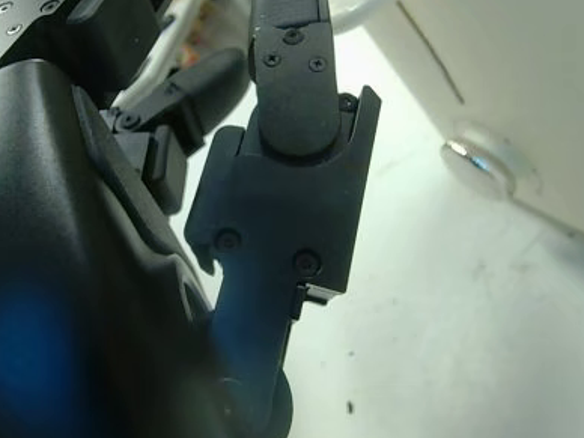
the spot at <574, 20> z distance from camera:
3.4 in
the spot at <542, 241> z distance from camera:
6.1 in
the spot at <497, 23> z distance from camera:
3.9 in
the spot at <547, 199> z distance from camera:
5.5 in
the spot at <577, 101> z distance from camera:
4.1 in
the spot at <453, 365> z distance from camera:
5.8 in
